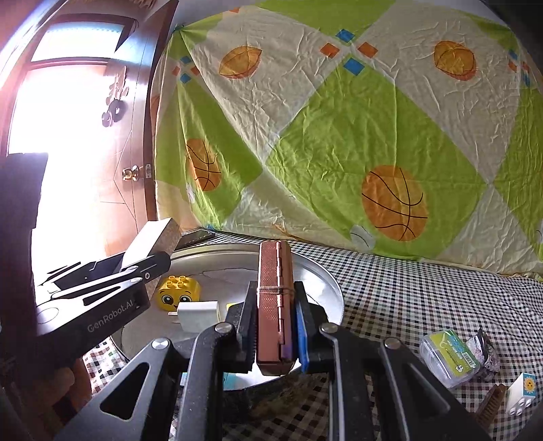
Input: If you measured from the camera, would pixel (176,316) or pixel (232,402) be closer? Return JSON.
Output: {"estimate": "pixel (232,402)"}
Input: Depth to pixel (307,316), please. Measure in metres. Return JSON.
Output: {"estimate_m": 0.088}
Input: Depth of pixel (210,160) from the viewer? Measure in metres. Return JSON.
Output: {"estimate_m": 0.554}
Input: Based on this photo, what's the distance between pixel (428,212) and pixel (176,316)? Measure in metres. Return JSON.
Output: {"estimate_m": 0.490}
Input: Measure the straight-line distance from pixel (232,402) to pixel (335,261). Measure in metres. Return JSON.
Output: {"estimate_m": 0.367}
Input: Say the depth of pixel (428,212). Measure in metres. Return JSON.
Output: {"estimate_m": 0.348}
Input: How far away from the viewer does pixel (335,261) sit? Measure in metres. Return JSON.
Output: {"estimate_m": 0.427}
